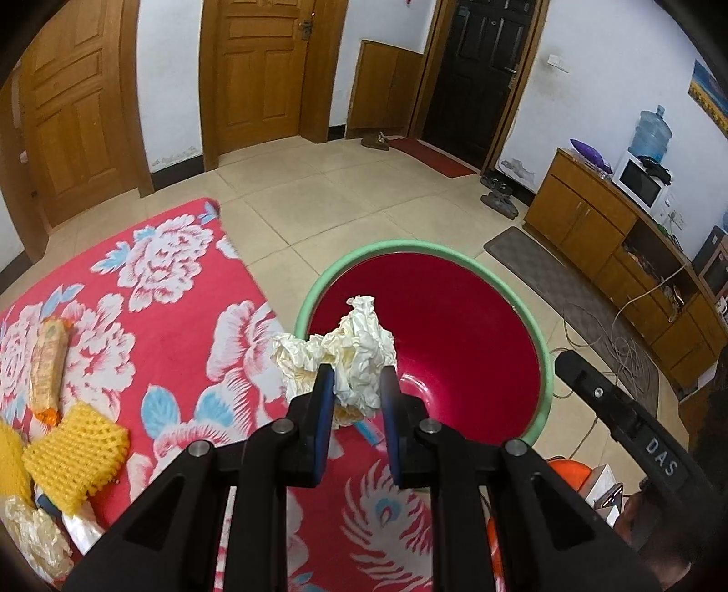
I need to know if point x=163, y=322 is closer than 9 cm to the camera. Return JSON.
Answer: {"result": false}
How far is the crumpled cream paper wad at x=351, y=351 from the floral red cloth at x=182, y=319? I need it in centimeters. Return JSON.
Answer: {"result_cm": 15.7}
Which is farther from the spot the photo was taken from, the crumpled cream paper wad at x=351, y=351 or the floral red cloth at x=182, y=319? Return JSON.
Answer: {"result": "floral red cloth"}
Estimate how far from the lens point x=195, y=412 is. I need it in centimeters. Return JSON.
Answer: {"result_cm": 14.8}
